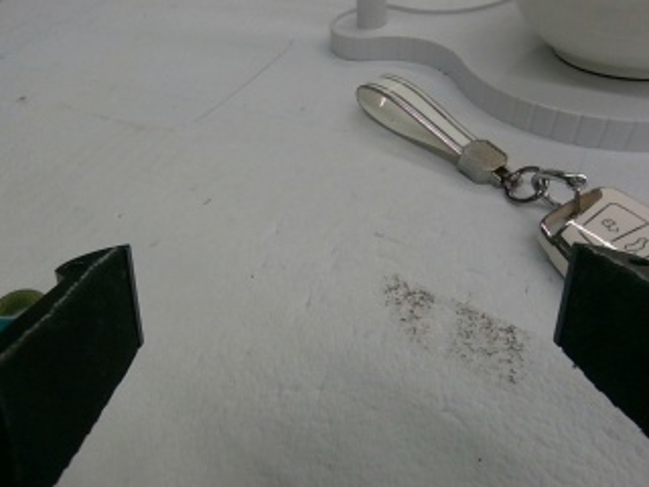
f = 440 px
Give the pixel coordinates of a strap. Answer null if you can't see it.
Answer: (418, 112)
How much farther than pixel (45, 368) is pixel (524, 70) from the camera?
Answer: 17.5 cm
